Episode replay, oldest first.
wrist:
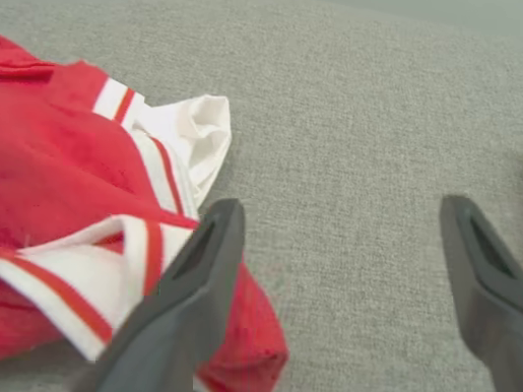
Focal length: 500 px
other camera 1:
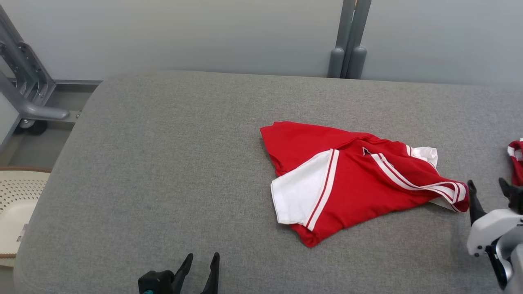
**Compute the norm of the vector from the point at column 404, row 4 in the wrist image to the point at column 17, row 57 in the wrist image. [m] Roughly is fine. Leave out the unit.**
0.55

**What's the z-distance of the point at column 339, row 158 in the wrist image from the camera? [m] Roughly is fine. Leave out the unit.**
0.23

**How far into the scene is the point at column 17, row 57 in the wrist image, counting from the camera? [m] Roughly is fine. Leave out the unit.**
0.23

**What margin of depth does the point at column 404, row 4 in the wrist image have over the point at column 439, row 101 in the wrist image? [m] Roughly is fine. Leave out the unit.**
0.37

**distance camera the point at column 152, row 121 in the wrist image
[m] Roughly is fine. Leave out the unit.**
0.20

